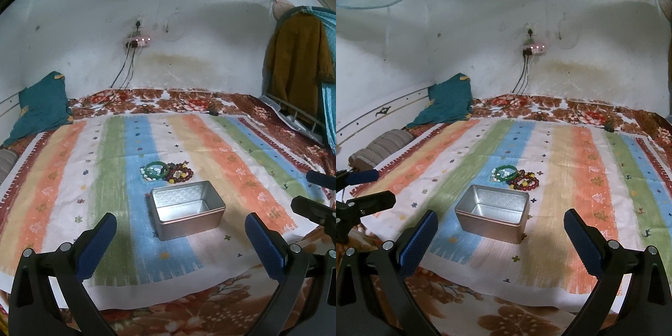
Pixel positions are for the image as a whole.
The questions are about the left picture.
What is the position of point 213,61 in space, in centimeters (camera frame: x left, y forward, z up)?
(-34.3, 100.8, 83.5)

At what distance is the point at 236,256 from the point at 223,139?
0.554 m

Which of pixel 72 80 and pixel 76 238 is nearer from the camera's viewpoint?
pixel 76 238

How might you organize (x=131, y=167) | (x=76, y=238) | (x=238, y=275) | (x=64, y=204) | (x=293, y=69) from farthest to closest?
(x=293, y=69) → (x=131, y=167) → (x=64, y=204) → (x=76, y=238) → (x=238, y=275)

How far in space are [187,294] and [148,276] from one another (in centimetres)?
7.6

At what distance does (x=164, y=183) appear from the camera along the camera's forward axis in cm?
45.4

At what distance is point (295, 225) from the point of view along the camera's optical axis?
31.6cm

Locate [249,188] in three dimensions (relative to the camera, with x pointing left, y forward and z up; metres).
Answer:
(-0.255, 0.448, -0.066)

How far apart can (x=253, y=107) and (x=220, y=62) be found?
0.449 m

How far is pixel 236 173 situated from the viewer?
507 millimetres

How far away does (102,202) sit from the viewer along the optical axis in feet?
1.223

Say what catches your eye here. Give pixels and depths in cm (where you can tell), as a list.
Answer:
- striped cloth (116, 181): 43.8 cm
- rack (307, 65)
- green bangle (156, 169)
- teal cloth (41, 108)
- wall socket (137, 42): 78.9 cm

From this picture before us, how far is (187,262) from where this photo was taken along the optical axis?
25.9 cm

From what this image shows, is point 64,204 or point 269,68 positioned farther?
point 269,68

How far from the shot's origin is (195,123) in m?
0.817

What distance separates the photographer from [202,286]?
204 millimetres

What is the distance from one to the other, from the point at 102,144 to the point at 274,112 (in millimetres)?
1282

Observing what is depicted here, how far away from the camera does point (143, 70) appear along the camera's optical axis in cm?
97.4
